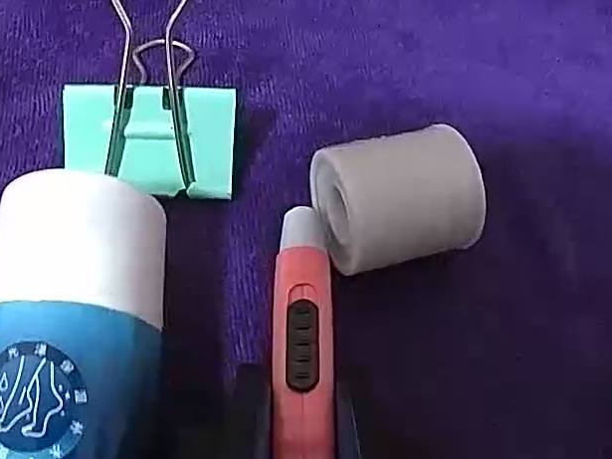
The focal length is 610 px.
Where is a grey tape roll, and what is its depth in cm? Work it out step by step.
Pixel: (400, 196)
Endpoints: (320, 215), (483, 179)
Apparent size = sqrt((483 - 320)^2 + (215 - 179)^2) = 167 px
Actual size: about 3.6 cm
Depth = focal length * actual size / apparent size = 610 * 3.6 / 167 = 13.1 cm
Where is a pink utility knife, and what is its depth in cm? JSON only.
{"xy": [301, 336], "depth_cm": 11.8}
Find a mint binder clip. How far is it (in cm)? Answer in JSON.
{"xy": [151, 126], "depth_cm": 13.6}
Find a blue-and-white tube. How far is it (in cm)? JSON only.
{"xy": [72, 326], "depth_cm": 9.4}
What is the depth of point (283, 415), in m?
0.109
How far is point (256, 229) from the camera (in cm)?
14.4
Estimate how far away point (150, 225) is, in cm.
11.1
